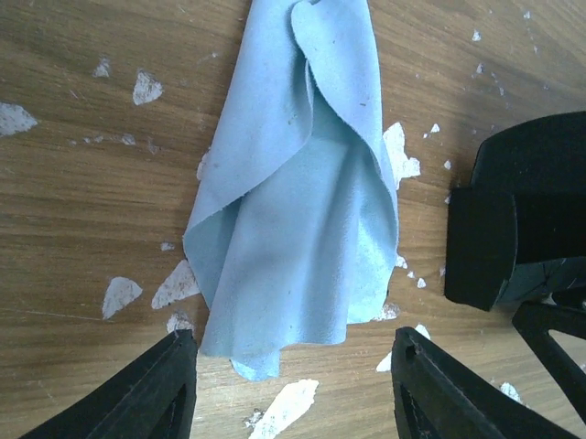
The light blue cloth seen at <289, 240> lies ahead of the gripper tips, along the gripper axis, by 35 millimetres.
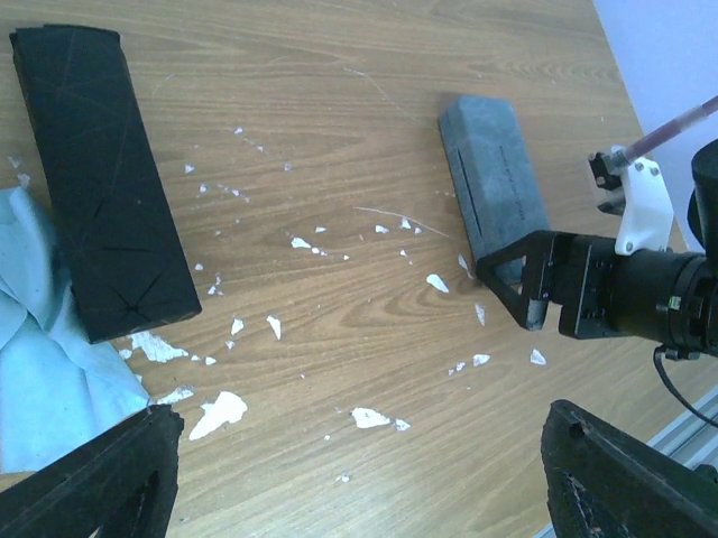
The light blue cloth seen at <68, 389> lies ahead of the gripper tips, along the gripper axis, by 97 millimetres.
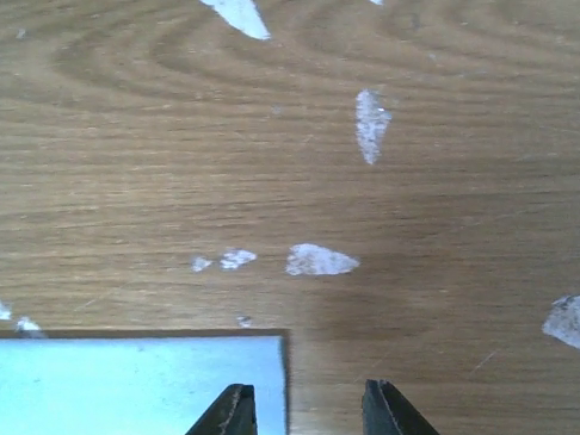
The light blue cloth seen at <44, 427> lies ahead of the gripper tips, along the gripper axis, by 30 millimetres.
